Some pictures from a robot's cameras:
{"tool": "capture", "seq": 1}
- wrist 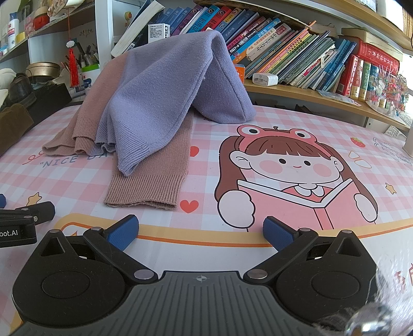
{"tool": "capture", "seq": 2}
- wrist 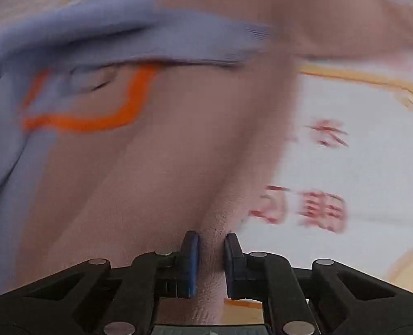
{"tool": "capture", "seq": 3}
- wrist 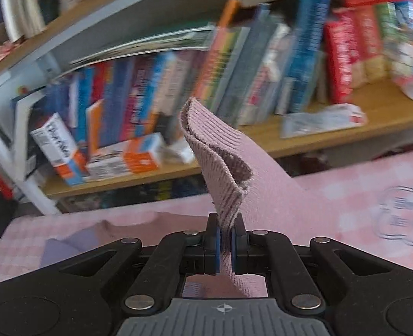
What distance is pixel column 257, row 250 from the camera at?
0.094 meters

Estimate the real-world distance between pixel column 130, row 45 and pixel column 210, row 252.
0.352 meters

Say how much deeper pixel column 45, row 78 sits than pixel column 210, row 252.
0.559 meters

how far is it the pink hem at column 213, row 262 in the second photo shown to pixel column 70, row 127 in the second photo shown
0.165 meters

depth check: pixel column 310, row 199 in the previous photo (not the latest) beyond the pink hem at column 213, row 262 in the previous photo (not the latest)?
yes

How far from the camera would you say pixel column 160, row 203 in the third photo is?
0.462 meters

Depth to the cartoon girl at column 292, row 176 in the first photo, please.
0.204 meters

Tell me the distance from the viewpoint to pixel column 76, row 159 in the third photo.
0.527 meters

